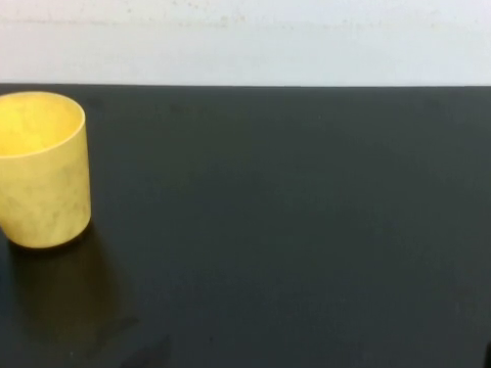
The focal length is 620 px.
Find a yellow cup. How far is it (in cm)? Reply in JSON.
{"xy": [21, 141], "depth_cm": 47.2}
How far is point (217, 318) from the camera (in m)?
0.400
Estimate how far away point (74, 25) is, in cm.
63.1
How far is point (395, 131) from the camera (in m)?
0.570
